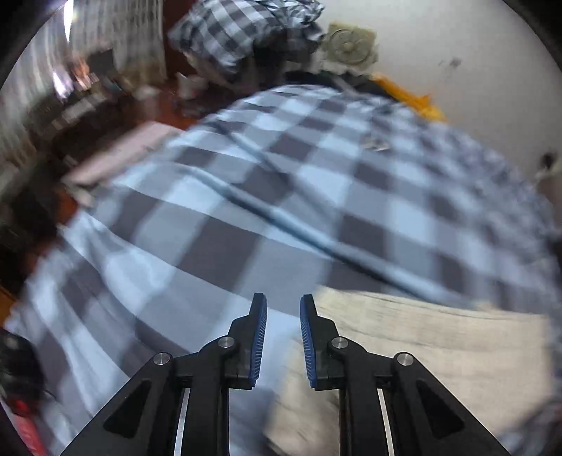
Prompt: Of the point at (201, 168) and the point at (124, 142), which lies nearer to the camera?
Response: point at (201, 168)

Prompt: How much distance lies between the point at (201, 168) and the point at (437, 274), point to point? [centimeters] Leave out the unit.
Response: 43.1

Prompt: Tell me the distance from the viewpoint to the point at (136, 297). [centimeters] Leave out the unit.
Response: 21.1

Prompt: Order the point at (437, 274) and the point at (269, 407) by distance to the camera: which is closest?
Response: point at (269, 407)

